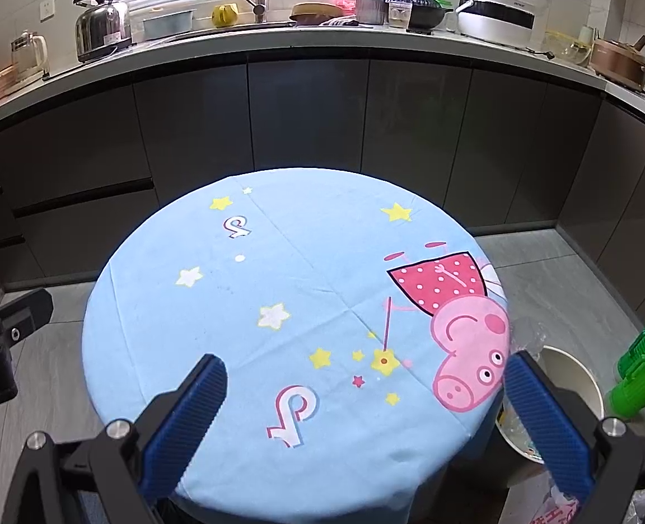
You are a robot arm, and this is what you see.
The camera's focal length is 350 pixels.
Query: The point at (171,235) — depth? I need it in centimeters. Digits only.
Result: 49.9
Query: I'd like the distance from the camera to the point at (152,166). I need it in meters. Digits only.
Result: 0.952
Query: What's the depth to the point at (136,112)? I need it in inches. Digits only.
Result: 32.6
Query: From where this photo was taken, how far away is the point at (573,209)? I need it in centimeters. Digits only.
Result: 127.6
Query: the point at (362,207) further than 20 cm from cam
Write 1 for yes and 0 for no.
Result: 1
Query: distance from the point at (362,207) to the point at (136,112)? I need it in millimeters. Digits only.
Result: 759
